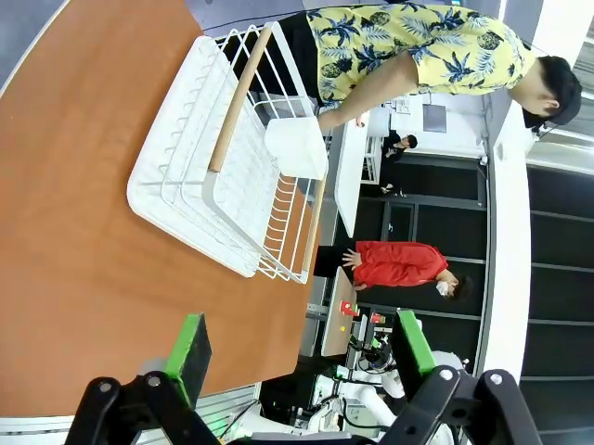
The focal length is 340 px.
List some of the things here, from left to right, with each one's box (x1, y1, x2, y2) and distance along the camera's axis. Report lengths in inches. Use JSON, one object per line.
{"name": "white dish rack", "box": [127, 22, 326, 283], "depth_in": 21.5}
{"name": "white table", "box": [321, 267, 356, 356], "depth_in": 90.8}
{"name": "white table", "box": [330, 112, 369, 237], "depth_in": 65.6}
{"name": "red box", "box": [341, 300, 359, 316], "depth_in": 93.0}

